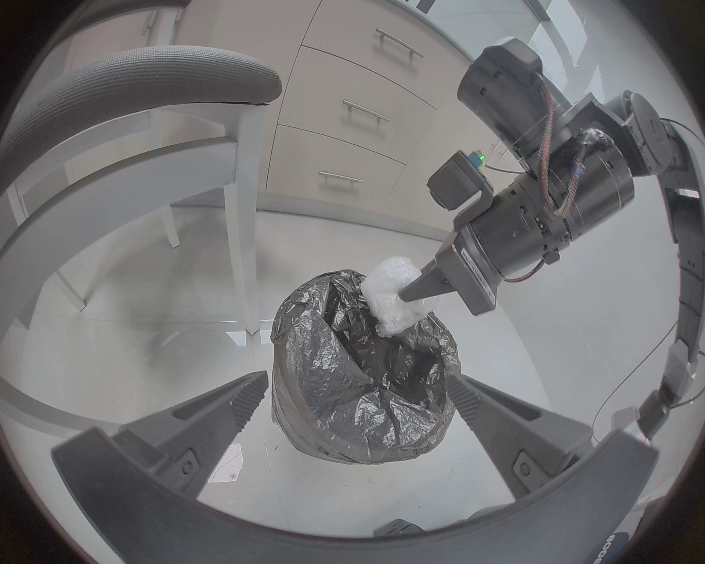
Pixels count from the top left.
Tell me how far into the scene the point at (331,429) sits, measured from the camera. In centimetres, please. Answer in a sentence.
In this image, the depth of the point at (331,429) is roughly 14.6 centimetres.
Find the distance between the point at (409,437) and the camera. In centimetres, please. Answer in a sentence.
Looking through the camera, the point at (409,437) is about 14.2 centimetres away.
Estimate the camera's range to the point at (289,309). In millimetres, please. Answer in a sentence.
The depth of the point at (289,309) is 201 millimetres.
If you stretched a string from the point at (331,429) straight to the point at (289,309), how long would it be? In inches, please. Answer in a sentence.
As the crow flies, the point at (331,429) to the point at (289,309) is 5.0 inches.
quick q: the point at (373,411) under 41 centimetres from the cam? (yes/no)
Yes
